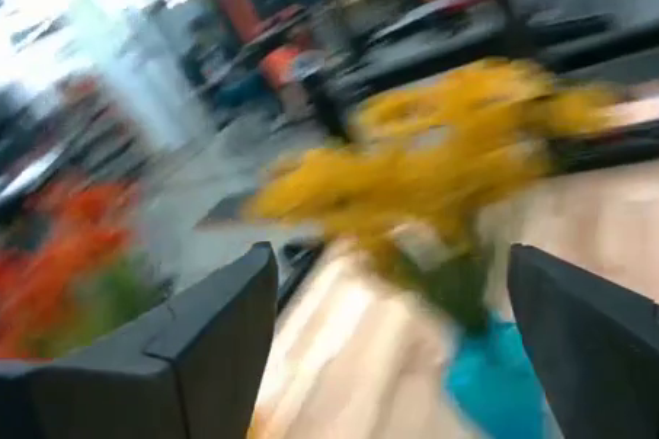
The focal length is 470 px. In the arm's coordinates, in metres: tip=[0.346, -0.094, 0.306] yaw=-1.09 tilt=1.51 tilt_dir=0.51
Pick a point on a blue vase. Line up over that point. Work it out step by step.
Blue vase: pixel (490, 381)
Going straight down, the gripper lands: below the picture
Gap right in the picture ≈ 0.002 m
Gap up in the picture ≈ 0.159 m
Picture right, in the arm's axes = (cos(yaw), sin(yaw)) = (cos(-1.09), sin(-1.09)) = (0.462, -0.887)
Picture up, in the arm's axes = (-sin(yaw), cos(yaw)) = (0.887, 0.462)
Move = gap right × picture right + gap up × picture up = 0.002 × (0.462, -0.887) + 0.159 × (0.887, 0.462) = (0.142, 0.072) m
Target = tip + move = (0.346, -0.094) + (0.142, 0.072) = (0.488, -0.022) m
Distance to move = √(0.142² + 0.072²) = 0.159 m
Lined up already (within 0.02 m)? 0.159 ≥ 0.02, so no
